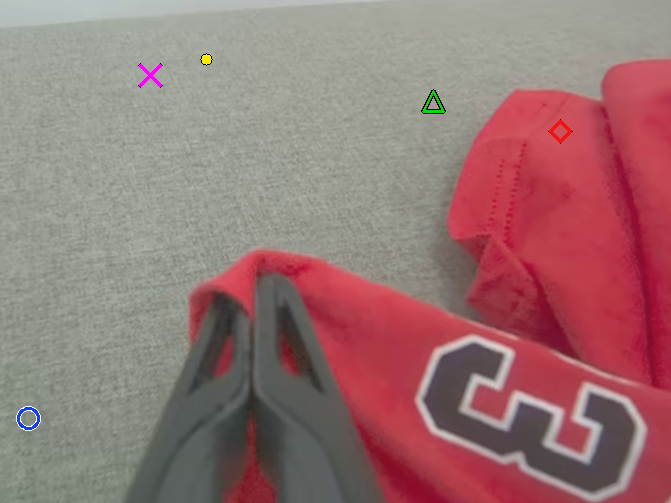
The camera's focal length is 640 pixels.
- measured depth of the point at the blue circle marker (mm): 138
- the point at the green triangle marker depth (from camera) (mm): 270
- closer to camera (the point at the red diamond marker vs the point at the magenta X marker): point at the red diamond marker
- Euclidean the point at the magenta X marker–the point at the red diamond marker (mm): 161
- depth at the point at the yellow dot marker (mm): 283
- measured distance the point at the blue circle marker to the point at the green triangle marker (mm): 200
